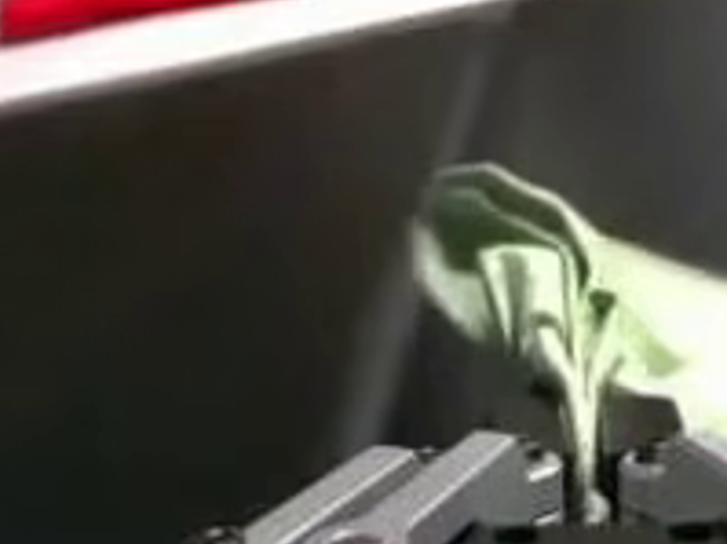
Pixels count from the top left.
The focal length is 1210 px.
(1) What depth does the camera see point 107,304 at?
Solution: 50.5 centimeters or so.
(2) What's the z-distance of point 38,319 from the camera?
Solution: It's about 51.3 centimeters away.
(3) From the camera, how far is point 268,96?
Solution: About 63.5 centimeters.
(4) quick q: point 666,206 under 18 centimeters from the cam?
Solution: No.
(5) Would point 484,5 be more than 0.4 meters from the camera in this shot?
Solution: Yes.
